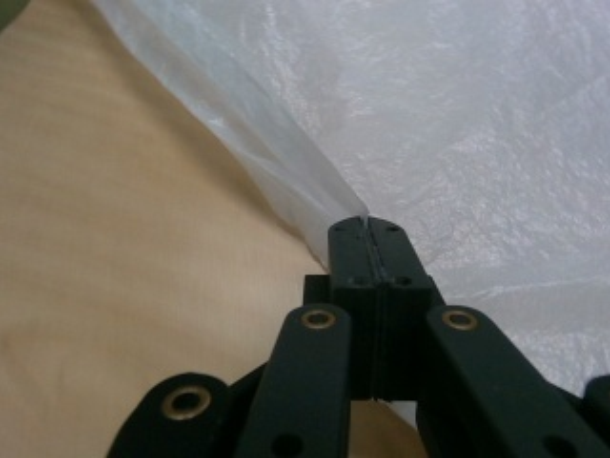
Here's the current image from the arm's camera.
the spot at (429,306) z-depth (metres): 0.082
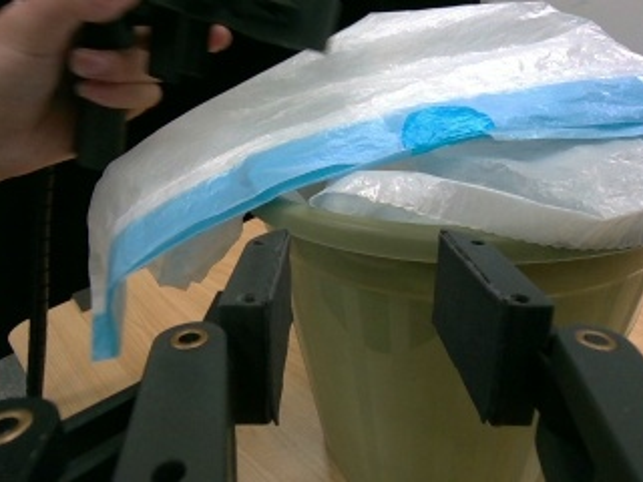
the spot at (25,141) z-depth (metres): 0.212
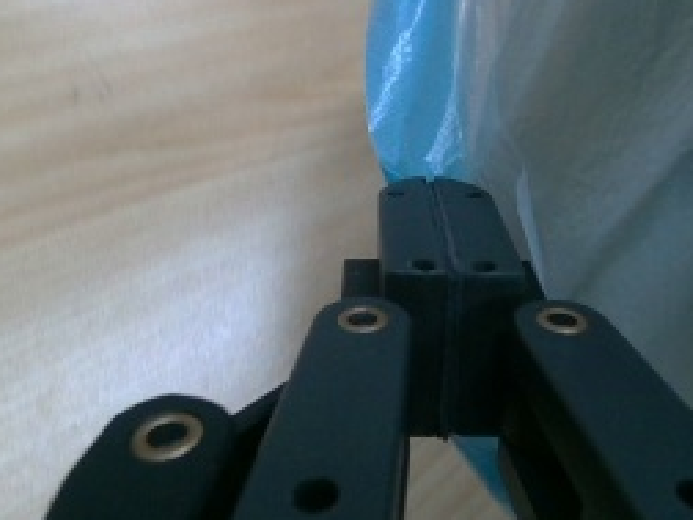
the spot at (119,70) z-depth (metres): 0.223
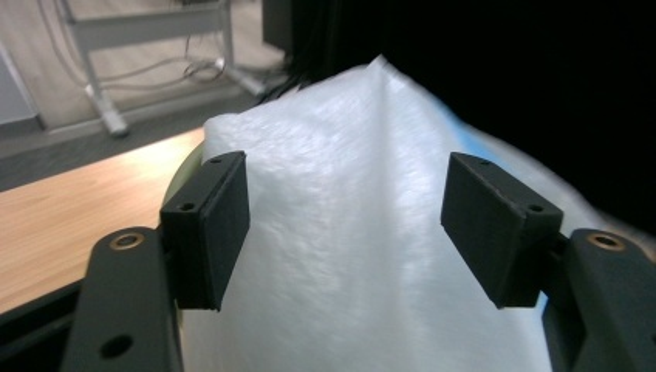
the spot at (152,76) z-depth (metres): 1.962
